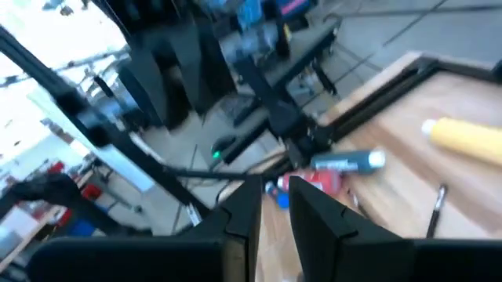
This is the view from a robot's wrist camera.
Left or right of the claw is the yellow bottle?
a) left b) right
b) right
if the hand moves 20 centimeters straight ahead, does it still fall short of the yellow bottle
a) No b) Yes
b) Yes
